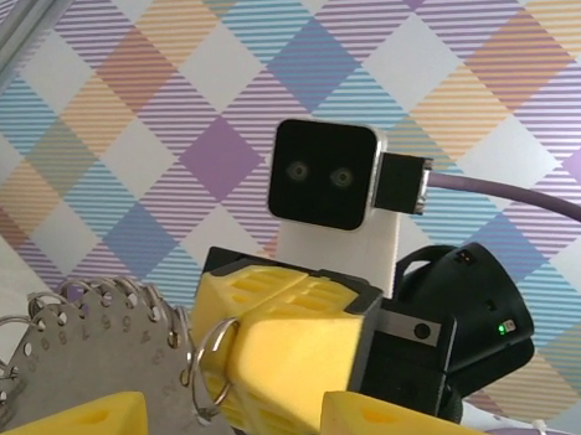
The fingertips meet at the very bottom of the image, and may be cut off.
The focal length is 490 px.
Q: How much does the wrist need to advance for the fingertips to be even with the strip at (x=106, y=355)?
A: Approx. 3.3 cm.
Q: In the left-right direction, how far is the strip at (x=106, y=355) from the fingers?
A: Left 3.3 cm.
